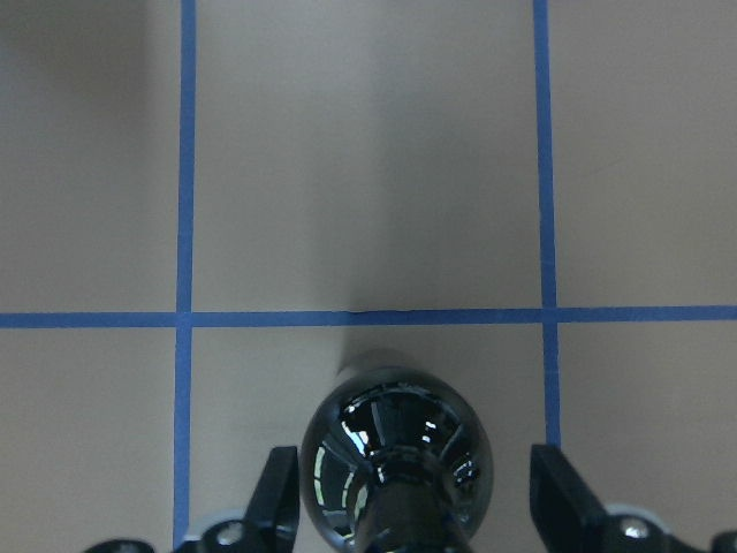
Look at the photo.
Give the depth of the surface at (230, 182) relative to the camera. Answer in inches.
The camera is 13.9 in from the surface at (230, 182).
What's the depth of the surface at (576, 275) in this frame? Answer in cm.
The camera is 35.4 cm from the surface at (576, 275).
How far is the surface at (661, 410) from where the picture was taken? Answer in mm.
Approximately 350 mm.
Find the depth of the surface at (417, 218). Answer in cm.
Depth: 35.5 cm.
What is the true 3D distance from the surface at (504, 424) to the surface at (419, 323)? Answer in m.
Around 0.086 m.
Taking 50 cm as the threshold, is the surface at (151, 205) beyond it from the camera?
No
